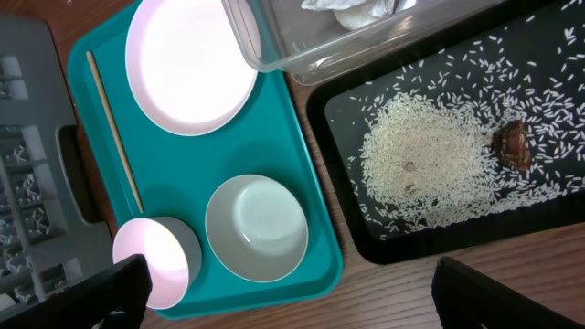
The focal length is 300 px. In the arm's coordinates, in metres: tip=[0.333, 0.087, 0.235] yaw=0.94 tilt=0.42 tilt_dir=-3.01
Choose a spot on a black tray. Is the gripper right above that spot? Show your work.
Black tray: pixel (559, 213)
Where the gripper would land: (355, 168)
Offset right in the picture ≈ 0.181 m
Offset up in the picture ≈ -0.030 m
Picture right, in the arm's axes = (cos(yaw), sin(yaw)) = (cos(0.94), sin(0.94)) = (0.590, 0.808)
Picture up, in the arm's axes = (-sin(yaw), cos(yaw)) = (-0.808, 0.590)
Move = offset right × picture right + offset up × picture up = 0.181 × (0.590, 0.808) + (-0.030) × (-0.808, 0.590) = (0.131, 0.129) m
New position = tip + move = (0.333, 0.087) + (0.131, 0.129) = (0.464, 0.216) m
Length of the move = √(0.131² + 0.129²) = 0.184 m
Lined up (within 0.02 m)? 0.184 ≥ 0.02, so no
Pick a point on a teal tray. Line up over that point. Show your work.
Teal tray: pixel (181, 165)
Where the gripper would land: (355, 168)
Offset right in the picture ≈ -0.227 m
Offset up in the picture ≈ -0.010 m
Picture right, in the arm's axes = (cos(yaw), sin(yaw)) = (cos(0.94), sin(0.94)) = (0.590, 0.808)
Picture up, in the arm's axes = (-sin(yaw), cos(yaw)) = (-0.808, 0.590)
Move = offset right × picture right + offset up × picture up = -0.227 × (0.590, 0.808) + (-0.010) × (-0.808, 0.590) = (-0.126, -0.189) m
New position = tip + move = (0.333, 0.087) + (-0.126, -0.189) = (0.207, -0.102) m
Length of the move = √((-0.126)² + (-0.189)²) = 0.227 m
Lined up before moving (within 0.02 m)? 0.227 ≥ 0.02, so no
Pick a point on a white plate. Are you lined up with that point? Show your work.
White plate: pixel (192, 77)
Where the gripper would land: (355, 168)
Offset right in the picture ≈ -0.202 m
Offset up in the picture ≈ 0.104 m
Picture right, in the arm's axes = (cos(yaw), sin(yaw)) = (cos(0.94), sin(0.94)) = (0.590, 0.808)
Picture up, in the arm's axes = (-sin(yaw), cos(yaw)) = (-0.808, 0.590)
Move = offset right × picture right + offset up × picture up = -0.202 × (0.590, 0.808) + 0.104 × (-0.808, 0.590) = (-0.203, -0.102) m
New position = tip + move = (0.333, 0.087) + (-0.203, -0.102) = (0.130, -0.015) m
Length of the move = √((-0.203)² + (-0.102)²) = 0.227 m
Lined up (within 0.02 m)? 0.227 ≥ 0.02, so no
